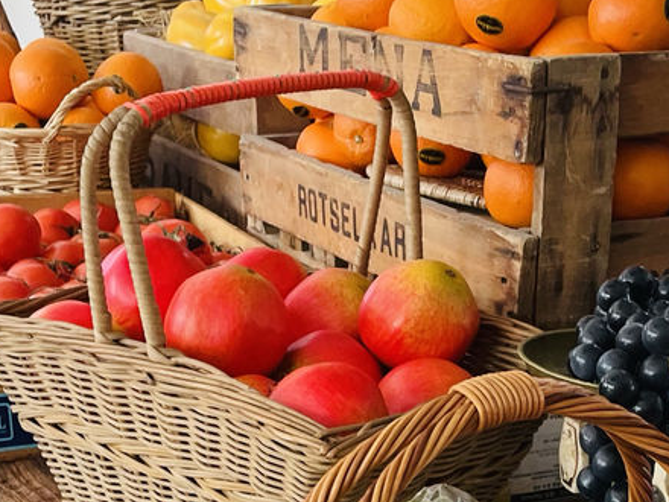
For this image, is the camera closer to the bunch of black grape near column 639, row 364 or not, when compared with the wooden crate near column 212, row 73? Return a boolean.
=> True
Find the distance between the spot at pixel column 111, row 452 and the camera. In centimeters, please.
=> 132 centimeters.
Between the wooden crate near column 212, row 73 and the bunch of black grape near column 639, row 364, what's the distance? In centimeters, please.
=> 91 centimeters.
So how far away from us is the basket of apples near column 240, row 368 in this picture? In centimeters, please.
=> 132 centimeters.
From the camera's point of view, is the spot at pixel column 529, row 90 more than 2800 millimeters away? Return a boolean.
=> False
